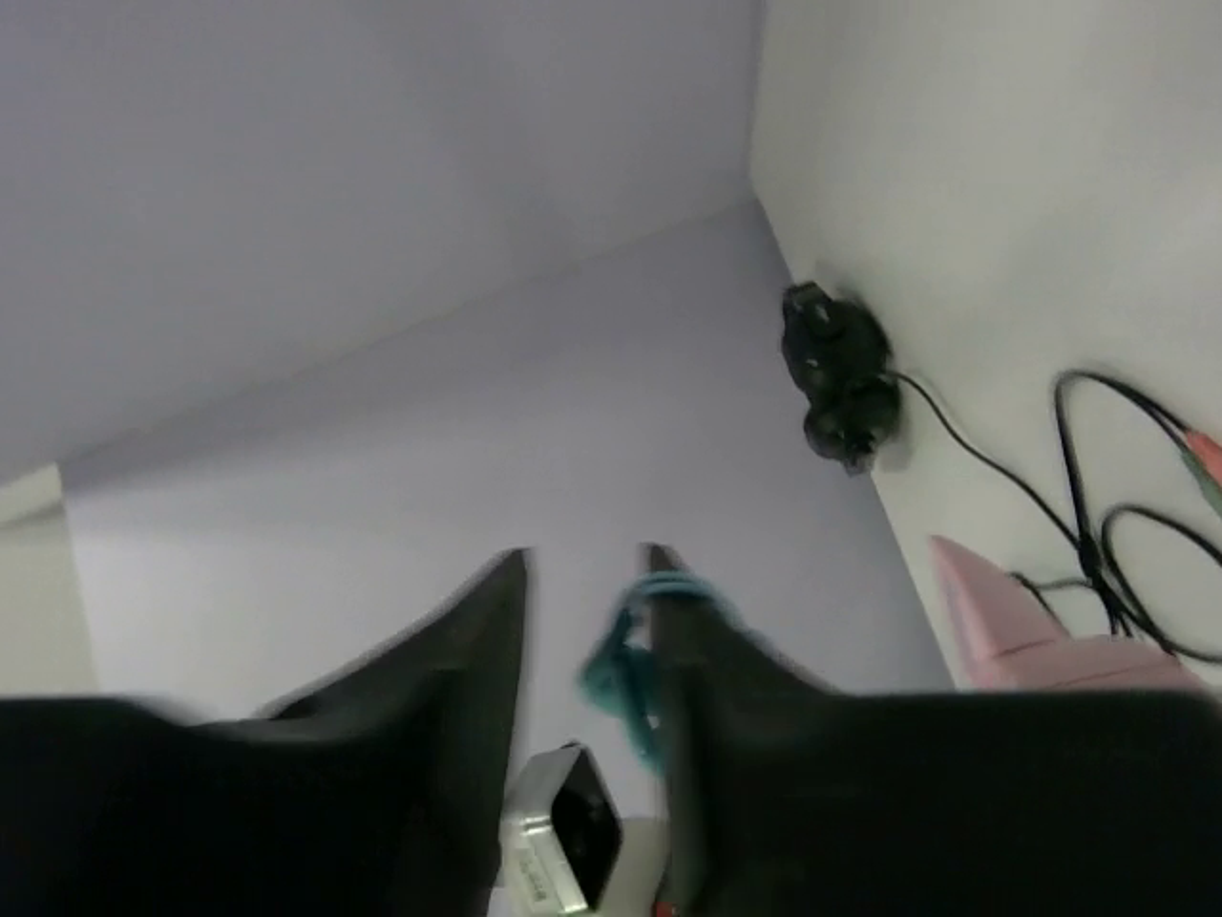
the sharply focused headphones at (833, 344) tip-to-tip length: 148 mm
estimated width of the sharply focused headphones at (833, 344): 68 mm
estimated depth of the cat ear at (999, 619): 185 mm
